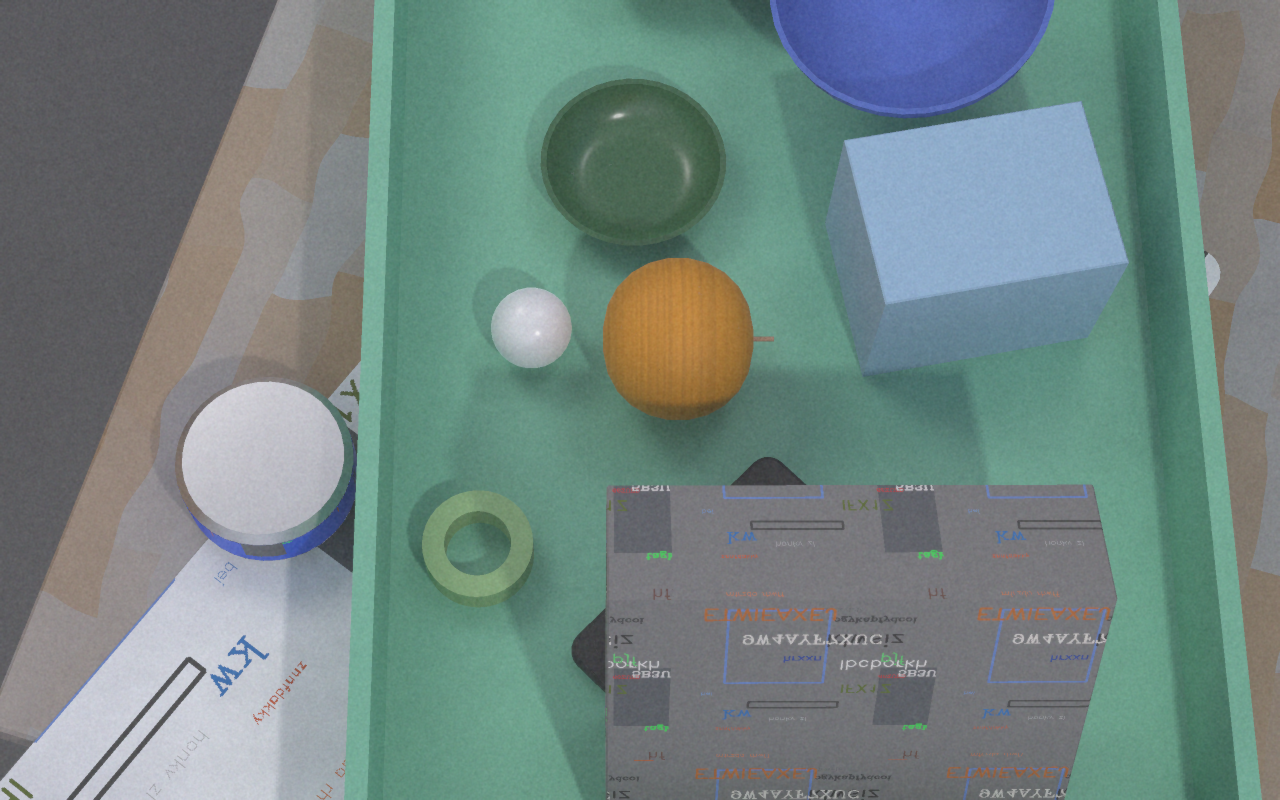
### What's the depth to the spot at 430,189? I need it in centimetres.
114.8 cm

### What's the camera's distance to the can at 267,468? I need it in centimetres.
106.0 cm

### Work out how far the box at 973,238 is from the camera's viewpoint. I need it in centimetres.
104.0 cm

### what depth is the spot at 109,395 at
I need it in centimetres.
211.5 cm

